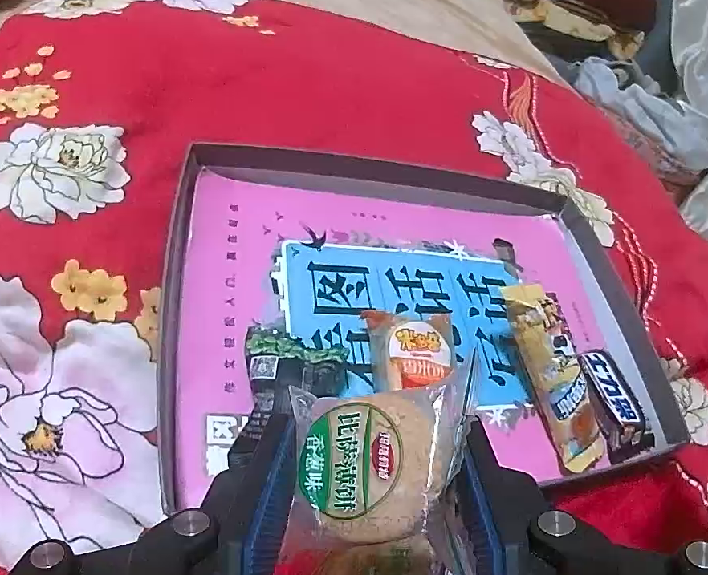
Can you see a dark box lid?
yep

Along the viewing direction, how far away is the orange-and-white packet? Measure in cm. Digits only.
24.5

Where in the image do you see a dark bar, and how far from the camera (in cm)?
x=611, y=402, 27.0 cm

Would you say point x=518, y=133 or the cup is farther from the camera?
not found

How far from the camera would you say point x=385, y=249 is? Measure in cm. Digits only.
32.5

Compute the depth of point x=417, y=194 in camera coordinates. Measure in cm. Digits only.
36.0

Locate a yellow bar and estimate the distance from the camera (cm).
x=551, y=370, 25.8 cm

